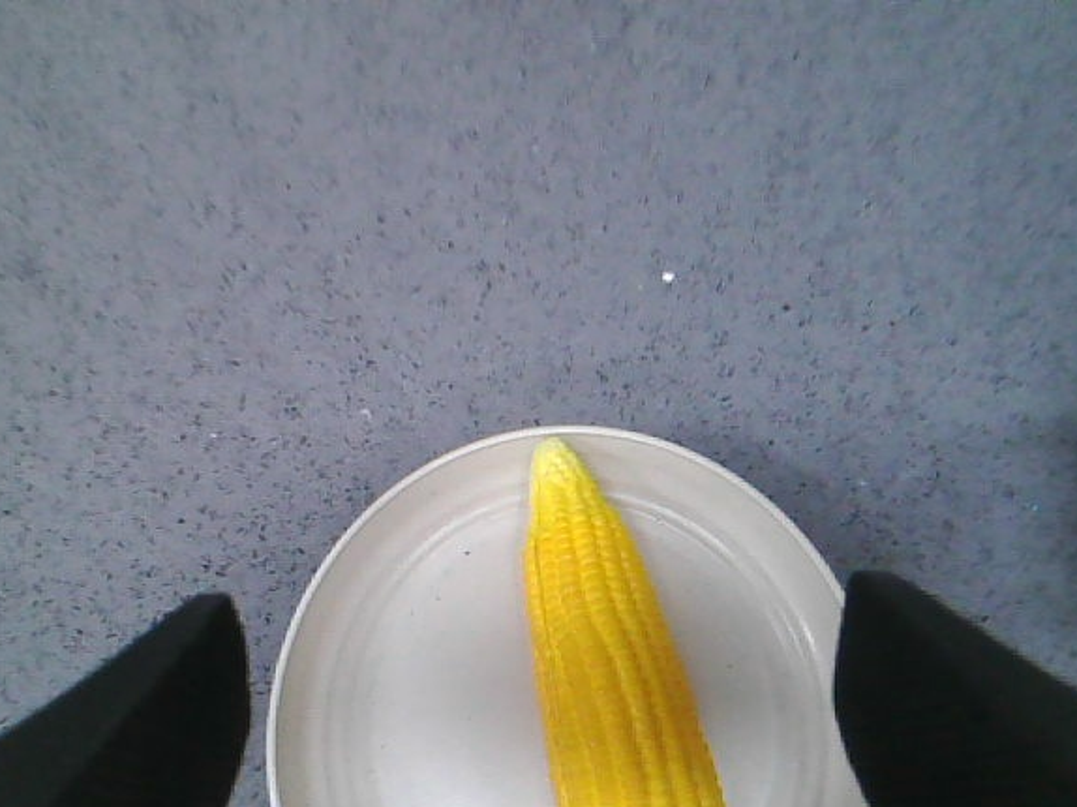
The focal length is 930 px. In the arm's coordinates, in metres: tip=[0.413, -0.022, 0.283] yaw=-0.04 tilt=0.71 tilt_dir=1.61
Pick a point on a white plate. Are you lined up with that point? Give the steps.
White plate: at (408, 770)
Where the gripper would land, going straight down: (563, 694)
Offset right in the picture ≈ -0.052 m
Offset up in the picture ≈ -0.023 m
Picture right, in the arm's axes = (cos(yaw), sin(yaw)) = (cos(-0.04), sin(-0.04)) = (0.999, -0.040)
Picture up, in the arm's axes = (-sin(yaw), cos(yaw)) = (0.040, 0.999)
Move = offset right * picture right + offset up * picture up = -0.052 * (0.999, -0.040) + (-0.023) * (0.040, 0.999) = (-0.053, -0.021) m
Target = tip + move = (0.413, -0.022) + (-0.053, -0.021) = (0.360, -0.043) m
Distance to move = sqrt((-0.053)^2 + (-0.021)^2) = 0.057 m
Lined up (within 0.02 m)? 0.057 >= 0.02, so no
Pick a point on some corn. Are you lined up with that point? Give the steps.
Corn: at (638, 792)
Where the gripper would land, going straight down: (563, 694)
Offset right in the picture ≈ 0.021 m
Offset up in the picture ≈ -0.027 m
Picture right, in the arm's axes = (cos(yaw), sin(yaw)) = (cos(-0.04), sin(-0.04)) = (0.999, -0.040)
Picture up, in the arm's axes = (-sin(yaw), cos(yaw)) = (0.040, 0.999)
Move = offset right * picture right + offset up * picture up = 0.021 * (0.999, -0.040) + (-0.027) * (0.040, 0.999) = (0.020, -0.028) m
Target = tip + move = (0.413, -0.022) + (0.020, -0.028) = (0.433, -0.050) m
Distance to move = sqrt(0.020^2 + (-0.028)^2) = 0.034 m
Lined up (within 0.02 m)? 0.034 >= 0.02, so no
